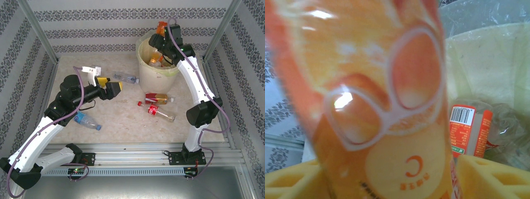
Question: What left-right shift would put the TCP in line with the orange-red label at pixel (471, 130)?
(a) 0.102 metres to the left (b) 0.102 metres to the right
Answer: b

Question: How far does the TCP still need to travel forward to reach the level of the orange-red label at pixel (471, 130)?
(a) 0.067 metres (b) 0.039 metres (c) 0.116 metres
Answer: c

